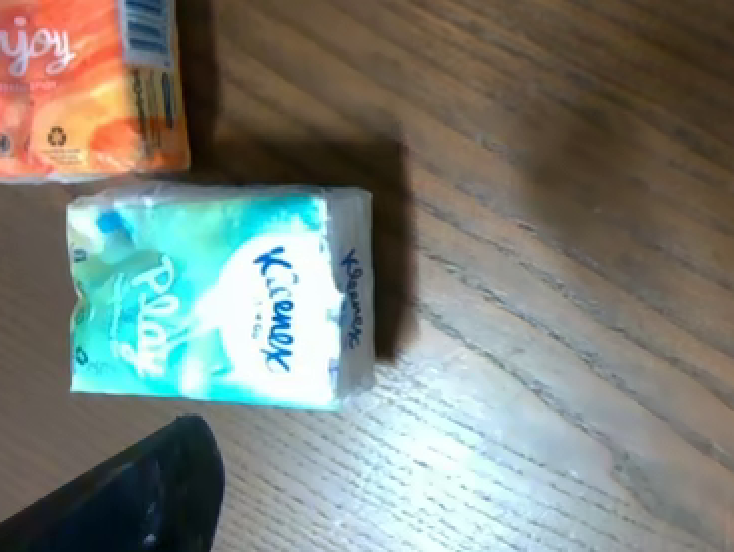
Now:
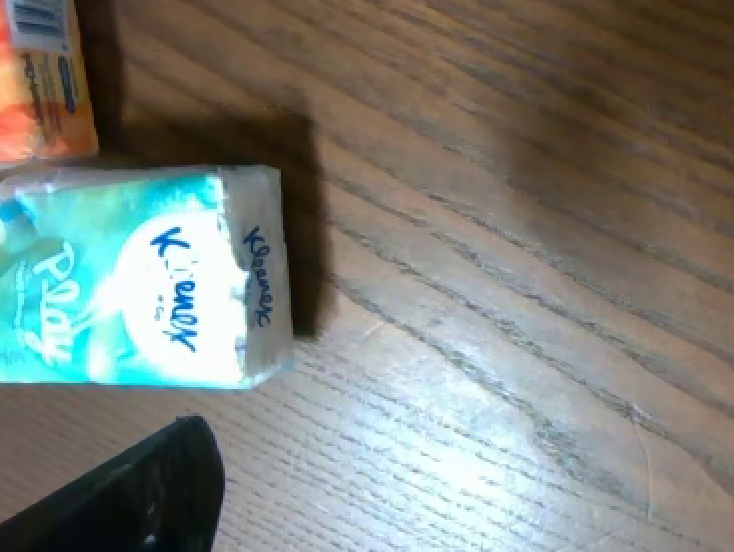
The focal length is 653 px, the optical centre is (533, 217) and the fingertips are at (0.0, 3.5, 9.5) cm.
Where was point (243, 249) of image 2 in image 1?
[341, 271]
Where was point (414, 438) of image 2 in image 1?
[488, 466]
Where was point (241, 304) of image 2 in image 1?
[336, 325]
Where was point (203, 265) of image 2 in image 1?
[303, 286]
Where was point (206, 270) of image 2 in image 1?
[305, 290]
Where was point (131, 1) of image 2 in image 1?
[230, 21]
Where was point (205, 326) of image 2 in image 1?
[301, 346]
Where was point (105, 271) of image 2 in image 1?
[205, 287]
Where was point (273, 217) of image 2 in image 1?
[365, 240]
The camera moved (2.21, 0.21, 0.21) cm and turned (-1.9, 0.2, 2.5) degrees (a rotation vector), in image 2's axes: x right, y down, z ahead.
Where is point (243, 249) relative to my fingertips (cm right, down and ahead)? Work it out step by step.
Same point in image 1: (341, 271)
Lens distortion: small
Without the rotation = (341, 271) rotated by (1.9, -0.2, -2.5) degrees = (341, 258)
Parallax in x = 341 - 243 = 98 px
Pixels from centre = 341 - 533 = -192 px
Depth = (focal length * move right - pixels from centre * move ahead) / parallax = (653 * 2.21 - (-192) * 0.21) / 98 = (1443.13 - (-40.32)) / 98 = 1483.45 / 98 = 15.1 cm
Right of the camera = (x - centre x) * depth / focal length = (243 - 533) * 15.1 / 653 = -6.7 cm
Down from the camera = (y - centre y) * depth / focal length = (249 - 217) * 15.1 / 653 = 0.7 cm
From the fingertips = (right, down, depth) - fingertips = (-6.7, 0.7, 15.1) - (0.0, 3.5, 9.5) = (-6.7, -2.8, 5.6) cm
Between the fingers? no
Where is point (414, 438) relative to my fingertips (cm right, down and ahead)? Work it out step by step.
Same point in image 1: (488, 466)
Lens distortion: small
Without the rotation = (488, 466) rotated by (1.9, -0.2, -2.5) degrees = (497, 443)
Parallax in x = 497 - 414 = 83 px
Pixels from centre = 497 - 533 = -36 px
Depth = (focal length * move right - pixels from centre * move ahead) / parallax = (653 * 2.21 - (-36) * 0.21) / 83 = (1443.13 - (-7.56)) / 83 = 1450.69 / 83 = 17.5 cm
Right of the camera = (x - centre x) * depth / focal length = (414 - 533) * 17.5 / 653 = -3.2 cm
Down from the camera = (y - centre y) * depth / focal length = (438 - 217) * 17.5 / 653 = 5.9 cm
From the fingertips = (right, down, depth) - fingertips = (-3.2, 5.9, 17.5) - (0.0, 3.5, 9.5) = (-3.2, 2.4, 8.0) cm
Between the fingers? no
